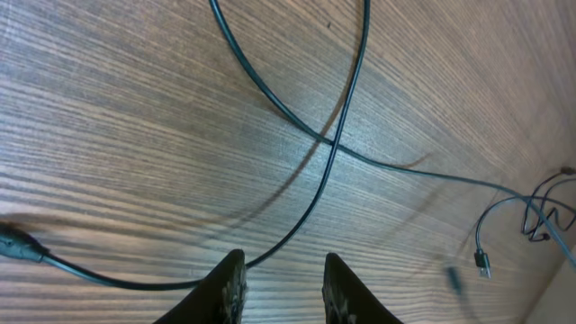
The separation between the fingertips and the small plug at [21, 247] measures 121 mm.
